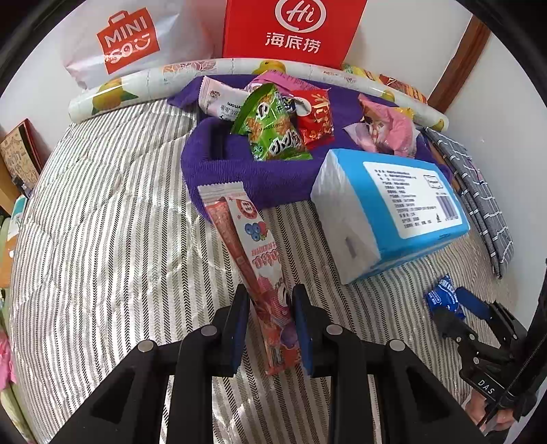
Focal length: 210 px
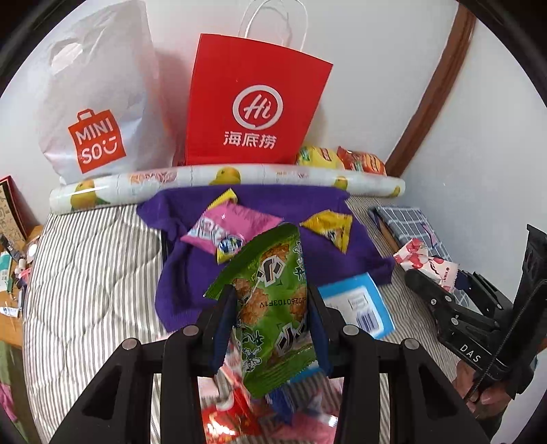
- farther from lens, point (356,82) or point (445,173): Point (445,173)
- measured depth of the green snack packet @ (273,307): 10 cm
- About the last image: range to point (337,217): 32 cm
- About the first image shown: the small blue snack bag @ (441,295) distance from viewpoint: 15 cm
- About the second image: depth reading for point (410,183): 63 cm
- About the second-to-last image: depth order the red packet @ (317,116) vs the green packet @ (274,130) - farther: The red packet
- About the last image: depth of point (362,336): 7 cm
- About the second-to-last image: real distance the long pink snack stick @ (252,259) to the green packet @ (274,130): 12 cm
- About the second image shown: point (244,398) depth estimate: 16 cm
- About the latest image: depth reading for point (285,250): 12 cm
